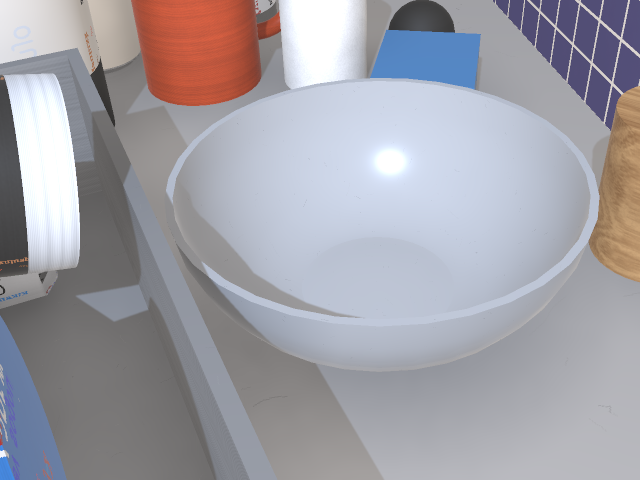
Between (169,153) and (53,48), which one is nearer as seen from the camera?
(53,48)

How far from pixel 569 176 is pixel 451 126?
6.6cm

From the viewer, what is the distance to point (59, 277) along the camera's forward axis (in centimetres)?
34.3

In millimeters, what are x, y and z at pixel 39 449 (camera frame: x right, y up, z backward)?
(-64, -48, -183)

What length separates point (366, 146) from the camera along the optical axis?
0.365m

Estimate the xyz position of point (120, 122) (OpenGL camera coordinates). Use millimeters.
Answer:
(-113, 66, -452)

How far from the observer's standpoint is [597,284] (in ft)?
1.079

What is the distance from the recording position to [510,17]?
2.917 feet

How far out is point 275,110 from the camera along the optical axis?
34.9 cm

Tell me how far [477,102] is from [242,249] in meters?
0.118

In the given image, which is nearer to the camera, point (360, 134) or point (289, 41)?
point (360, 134)

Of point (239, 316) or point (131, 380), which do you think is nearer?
point (239, 316)

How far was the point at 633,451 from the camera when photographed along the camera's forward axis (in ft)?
0.868

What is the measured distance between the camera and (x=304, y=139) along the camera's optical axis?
36.0 cm

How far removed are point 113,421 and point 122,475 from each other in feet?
0.078

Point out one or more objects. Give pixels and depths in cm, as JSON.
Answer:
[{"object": "bowl", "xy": [381, 220], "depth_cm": 36.0}]

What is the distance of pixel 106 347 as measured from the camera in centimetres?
30.9

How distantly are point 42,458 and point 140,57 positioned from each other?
1.240ft
